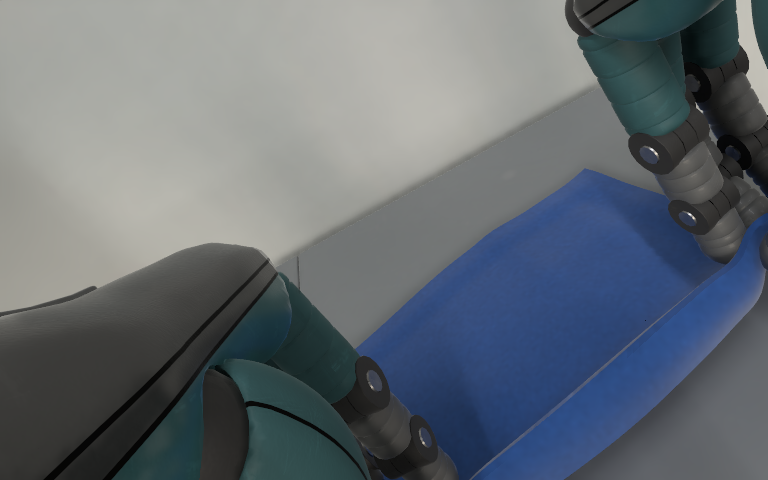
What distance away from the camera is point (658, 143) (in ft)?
0.53

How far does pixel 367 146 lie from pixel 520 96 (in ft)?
0.35

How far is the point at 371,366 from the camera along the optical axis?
0.522 feet

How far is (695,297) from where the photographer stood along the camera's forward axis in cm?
16.9

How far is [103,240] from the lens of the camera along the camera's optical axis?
0.39 meters

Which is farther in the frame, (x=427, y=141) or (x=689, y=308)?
(x=427, y=141)

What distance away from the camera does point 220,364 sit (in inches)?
3.67

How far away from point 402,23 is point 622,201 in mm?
163

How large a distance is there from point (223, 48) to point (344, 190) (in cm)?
12.1

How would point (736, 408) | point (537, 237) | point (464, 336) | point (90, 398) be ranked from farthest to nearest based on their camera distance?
point (537, 237)
point (464, 336)
point (736, 408)
point (90, 398)

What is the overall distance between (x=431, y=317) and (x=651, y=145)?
0.507ft

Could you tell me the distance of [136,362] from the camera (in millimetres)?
72

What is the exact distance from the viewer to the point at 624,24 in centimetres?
13.7

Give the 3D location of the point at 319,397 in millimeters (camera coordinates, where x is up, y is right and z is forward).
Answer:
(-28, -12, 101)

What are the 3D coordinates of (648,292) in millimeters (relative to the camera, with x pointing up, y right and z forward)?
(-22, 112, 239)

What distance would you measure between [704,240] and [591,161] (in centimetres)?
15.0

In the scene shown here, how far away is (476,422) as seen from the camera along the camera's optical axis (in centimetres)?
23.6

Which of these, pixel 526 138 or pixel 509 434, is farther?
pixel 526 138

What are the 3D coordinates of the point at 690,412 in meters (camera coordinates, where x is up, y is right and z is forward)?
(-0.062, 0.110, 0.201)

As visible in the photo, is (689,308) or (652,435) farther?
(652,435)

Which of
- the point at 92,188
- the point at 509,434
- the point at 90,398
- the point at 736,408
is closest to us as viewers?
the point at 90,398

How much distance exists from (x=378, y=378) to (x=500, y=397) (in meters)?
0.10

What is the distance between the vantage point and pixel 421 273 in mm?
325
